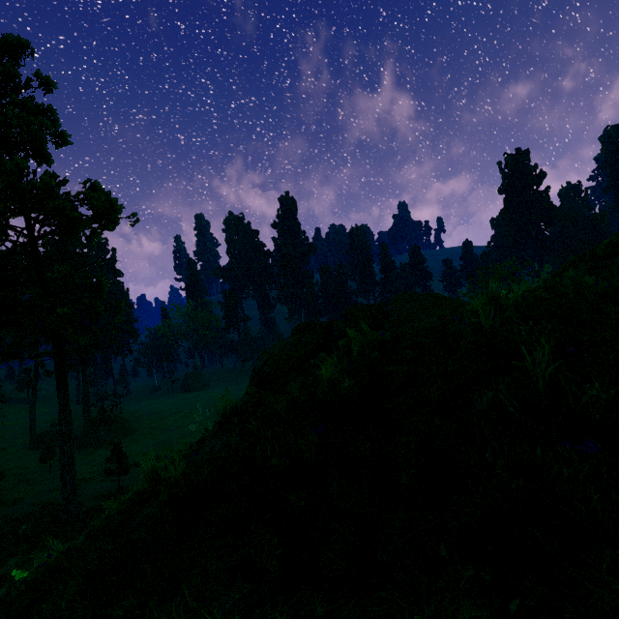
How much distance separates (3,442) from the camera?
48.9 meters

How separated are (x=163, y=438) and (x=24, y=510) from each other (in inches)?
663

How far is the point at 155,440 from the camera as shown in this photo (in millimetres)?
41094

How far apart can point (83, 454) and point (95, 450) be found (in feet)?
4.20

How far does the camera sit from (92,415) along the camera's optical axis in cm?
6331

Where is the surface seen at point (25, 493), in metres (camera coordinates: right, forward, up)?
(-25.34, 27.62, -16.45)

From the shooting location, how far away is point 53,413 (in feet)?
215

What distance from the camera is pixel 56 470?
35281mm

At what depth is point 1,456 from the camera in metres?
43.1

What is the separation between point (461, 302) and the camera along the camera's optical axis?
10781 millimetres

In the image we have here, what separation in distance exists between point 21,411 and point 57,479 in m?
50.9

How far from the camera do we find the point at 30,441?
45.7 meters

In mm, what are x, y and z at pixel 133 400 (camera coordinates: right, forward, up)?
(-44631, 78688, -23237)

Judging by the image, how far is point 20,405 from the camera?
2773 inches

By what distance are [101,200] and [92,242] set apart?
4040mm

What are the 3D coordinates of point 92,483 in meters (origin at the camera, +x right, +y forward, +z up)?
(-19.52, 27.83, -15.61)

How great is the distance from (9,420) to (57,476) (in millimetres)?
44066

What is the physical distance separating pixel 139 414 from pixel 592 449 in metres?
70.1
